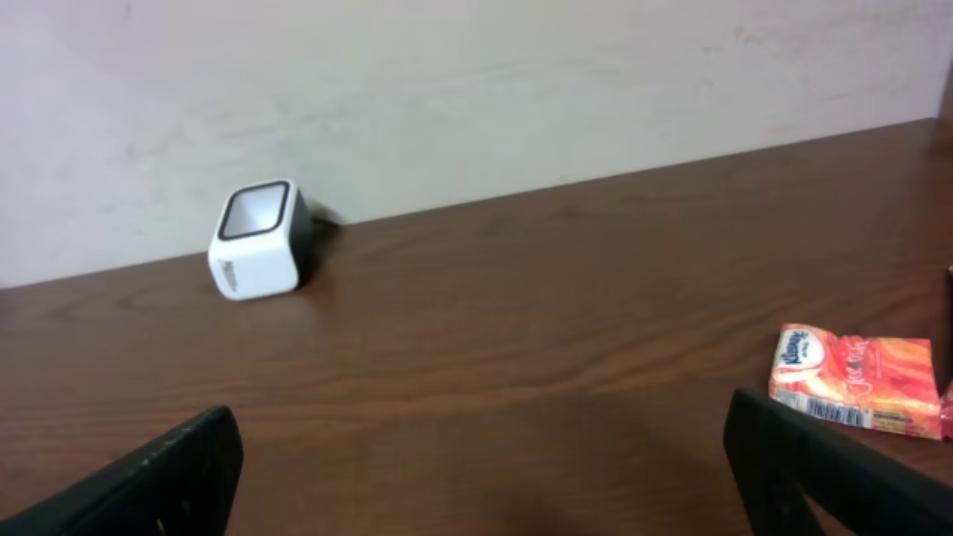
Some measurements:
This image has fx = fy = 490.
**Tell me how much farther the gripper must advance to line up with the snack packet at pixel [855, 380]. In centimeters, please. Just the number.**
13.6

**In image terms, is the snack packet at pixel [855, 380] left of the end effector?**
No.

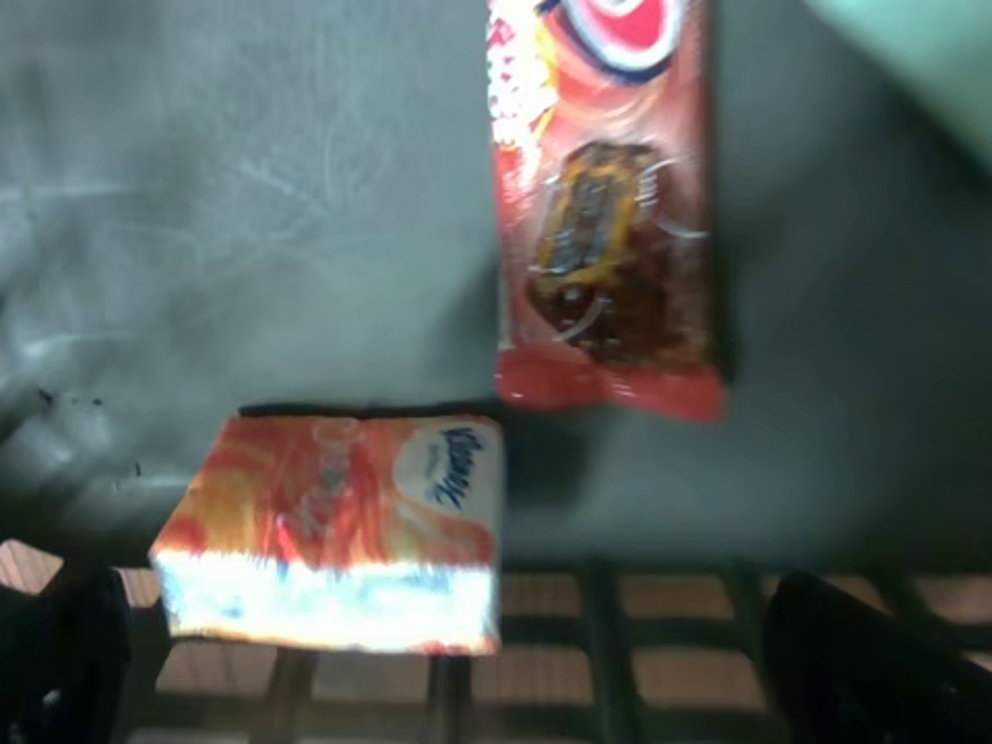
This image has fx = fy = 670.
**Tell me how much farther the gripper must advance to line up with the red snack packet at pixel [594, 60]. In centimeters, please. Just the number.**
6.9

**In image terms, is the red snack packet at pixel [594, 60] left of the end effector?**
No.

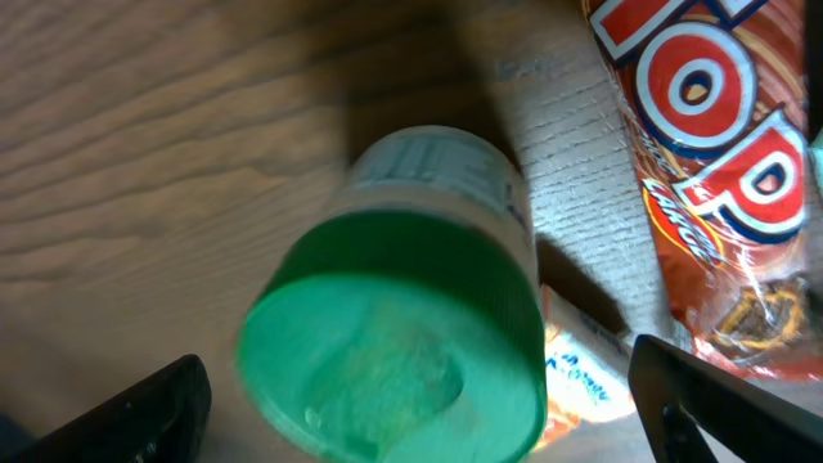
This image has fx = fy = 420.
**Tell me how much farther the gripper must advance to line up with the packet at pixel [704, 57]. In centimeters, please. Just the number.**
3.2

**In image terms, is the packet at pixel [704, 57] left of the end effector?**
No.

